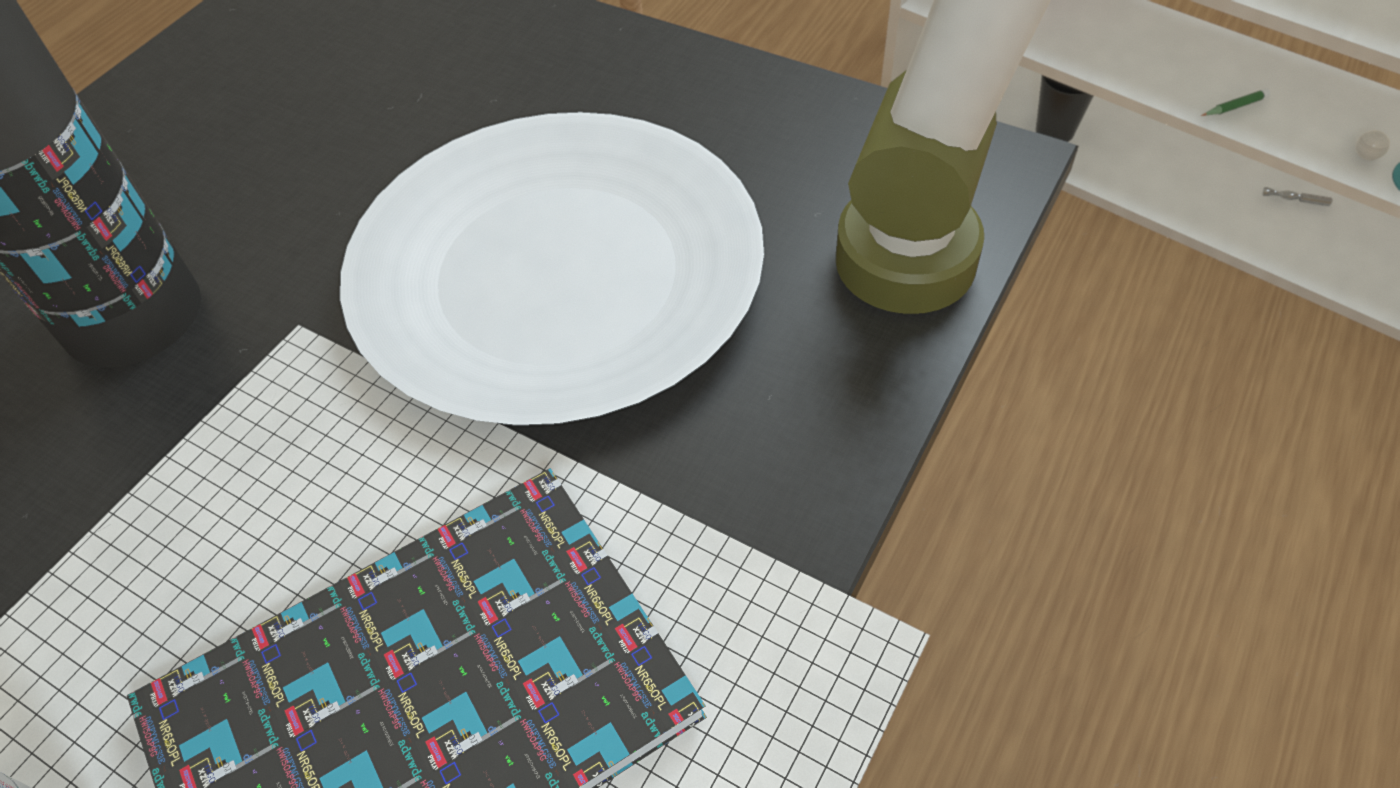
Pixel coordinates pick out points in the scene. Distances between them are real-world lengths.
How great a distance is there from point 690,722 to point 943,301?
0.30 m

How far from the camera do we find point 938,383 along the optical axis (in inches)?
24.26

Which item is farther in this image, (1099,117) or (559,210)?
(1099,117)

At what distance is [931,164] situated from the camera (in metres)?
0.56

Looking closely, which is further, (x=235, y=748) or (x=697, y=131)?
(x=697, y=131)

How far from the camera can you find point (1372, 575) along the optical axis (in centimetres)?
118.8

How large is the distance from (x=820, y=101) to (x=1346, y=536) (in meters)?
0.89

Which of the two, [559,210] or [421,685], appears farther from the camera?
[559,210]

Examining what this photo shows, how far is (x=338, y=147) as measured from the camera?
763mm

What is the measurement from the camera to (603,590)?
526mm

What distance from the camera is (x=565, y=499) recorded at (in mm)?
558

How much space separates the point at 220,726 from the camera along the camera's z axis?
1.619 feet

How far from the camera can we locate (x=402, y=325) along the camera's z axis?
2.112 feet

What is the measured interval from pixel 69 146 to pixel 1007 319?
1.16 metres

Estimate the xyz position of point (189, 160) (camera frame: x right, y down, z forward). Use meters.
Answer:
(-0.372, -0.170, 0.761)

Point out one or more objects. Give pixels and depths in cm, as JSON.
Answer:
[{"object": "book", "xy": [435, 670], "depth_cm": 50.5}]

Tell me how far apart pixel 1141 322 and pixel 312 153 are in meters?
1.10

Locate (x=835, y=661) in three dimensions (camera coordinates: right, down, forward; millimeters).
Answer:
(67, 132, 517)
